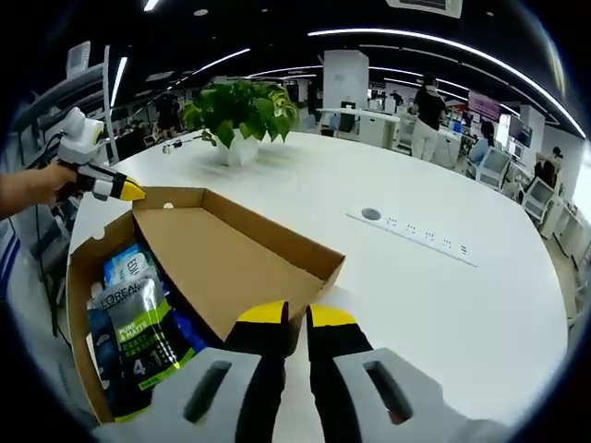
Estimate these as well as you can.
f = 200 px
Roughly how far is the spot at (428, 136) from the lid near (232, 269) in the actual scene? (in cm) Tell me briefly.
It comes to 263.7 cm.
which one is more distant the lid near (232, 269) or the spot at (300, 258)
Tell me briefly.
The more distant is the spot at (300, 258).
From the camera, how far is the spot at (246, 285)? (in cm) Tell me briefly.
Close to 17.6 cm.
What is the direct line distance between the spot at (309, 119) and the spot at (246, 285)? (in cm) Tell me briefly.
They're about 493.4 cm apart.
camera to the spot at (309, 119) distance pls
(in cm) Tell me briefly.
Looks like 440.1 cm.
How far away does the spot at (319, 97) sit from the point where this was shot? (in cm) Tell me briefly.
About 488.8 cm.
